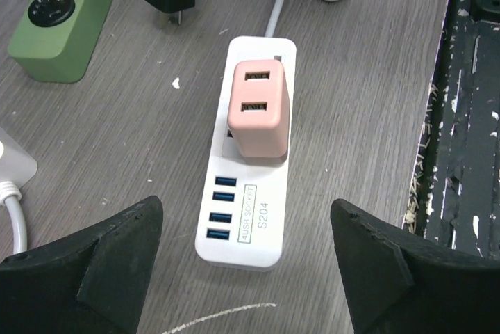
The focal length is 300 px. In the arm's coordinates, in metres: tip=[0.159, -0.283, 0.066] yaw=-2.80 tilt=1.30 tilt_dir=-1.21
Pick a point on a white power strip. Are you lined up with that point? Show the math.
White power strip: at (239, 231)
Going straight down, the gripper lands at: (249, 216)
Error right in the image ≈ -0.005 m
Error up in the image ≈ -0.009 m
Image right, in the arm's axes = (cos(yaw), sin(yaw)) = (cos(-2.80), sin(-2.80)) = (-0.942, -0.335)
Image up, in the arm's axes = (-sin(yaw), cos(yaw)) = (0.335, -0.942)
Move = error right × image right + error up × image up = -0.005 × (-0.942, -0.335) + (-0.009) × (0.335, -0.942) = (0.002, 0.010) m
New position = tip + move = (0.159, -0.283) + (0.002, 0.010) = (0.161, -0.273) m
Distance to move = √(0.002² + 0.010²) = 0.010 m
Lined up (within 0.02 m)? 0.010 < 0.02, so yes
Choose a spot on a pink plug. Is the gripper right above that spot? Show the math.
Pink plug: at (258, 118)
Going straight down, the gripper lands at: (249, 216)
Error right in the image ≈ 0.007 m
Error up in the image ≈ 0.032 m
Image right, in the arm's axes = (cos(yaw), sin(yaw)) = (cos(-2.80), sin(-2.80)) = (-0.942, -0.335)
Image up, in the arm's axes = (-sin(yaw), cos(yaw)) = (0.335, -0.942)
Move = error right × image right + error up × image up = 0.007 × (-0.942, -0.335) + 0.032 × (0.335, -0.942) = (0.004, -0.032) m
New position = tip + move = (0.159, -0.283) + (0.004, -0.032) = (0.163, -0.315) m
Distance to move = √(0.004² + (-0.032)²) = 0.032 m
Lined up (within 0.02 m)? 0.032 ≥ 0.02, so no
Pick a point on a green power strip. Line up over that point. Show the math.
Green power strip: at (55, 35)
Going straight down, the gripper lands at: (249, 216)
Error right in the image ≈ -0.149 m
Error up in the image ≈ 0.140 m
Image right, in the arm's axes = (cos(yaw), sin(yaw)) = (cos(-2.80), sin(-2.80)) = (-0.942, -0.335)
Image up, in the arm's axes = (-sin(yaw), cos(yaw)) = (0.335, -0.942)
Move = error right × image right + error up × image up = -0.149 × (-0.942, -0.335) + 0.140 × (0.335, -0.942) = (0.187, -0.082) m
New position = tip + move = (0.159, -0.283) + (0.187, -0.082) = (0.346, -0.365) m
Distance to move = √(0.187² + (-0.082)²) = 0.204 m
Lined up already (within 0.02 m)? 0.204 ≥ 0.02, so no
